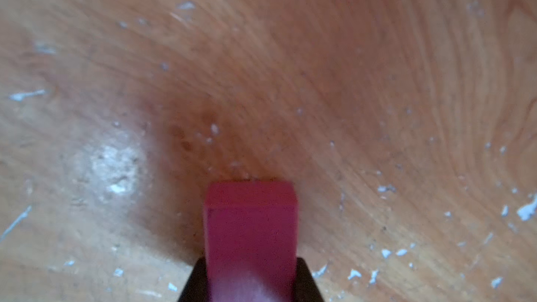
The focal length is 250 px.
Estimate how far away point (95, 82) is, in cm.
7.0
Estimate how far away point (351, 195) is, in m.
0.098
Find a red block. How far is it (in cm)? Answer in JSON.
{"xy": [250, 210], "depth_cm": 7.4}
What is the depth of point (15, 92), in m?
0.068
